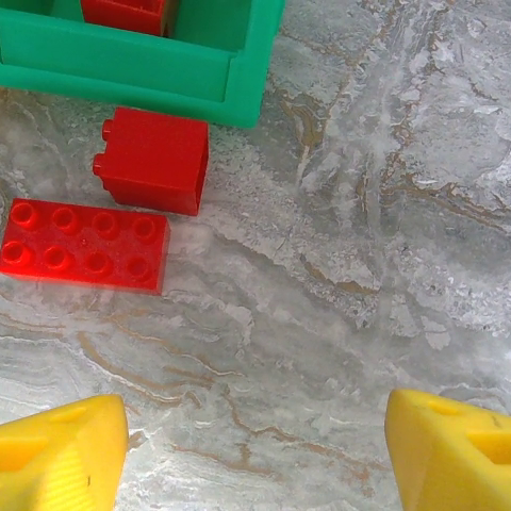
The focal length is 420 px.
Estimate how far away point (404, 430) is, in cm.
8.4
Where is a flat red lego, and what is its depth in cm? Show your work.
Position in the image: (84, 245)
Opposite edges: (79, 284), (88, 206)
Apparent size = √((88 - 79)² + (284 - 206)²) = 79 px
Physical size ≈ 3.2 cm
Depth = focal length × physical size / apparent size = 420 × 3.2 / 79 = 17.0 cm
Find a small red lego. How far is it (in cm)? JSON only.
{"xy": [153, 160], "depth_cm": 16.7}
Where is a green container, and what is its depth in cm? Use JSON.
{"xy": [124, 59], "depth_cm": 16.5}
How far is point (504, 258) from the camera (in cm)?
20.5
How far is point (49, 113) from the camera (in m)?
0.20
